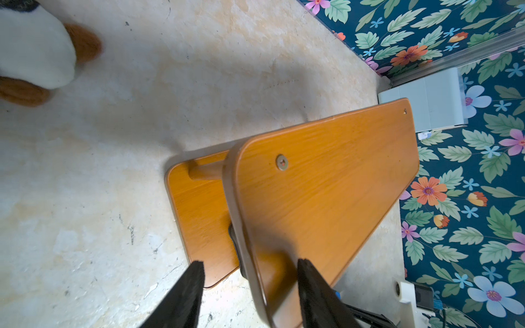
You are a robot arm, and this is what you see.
<question>How far ahead of your fingertips is the plush toy, counting only the way the gripper faces?</question>
<answer>8.8 centimeters.</answer>
<question>Relative to the hand, does the plush toy fall on the left or right?</question>
<answer>Left.</answer>
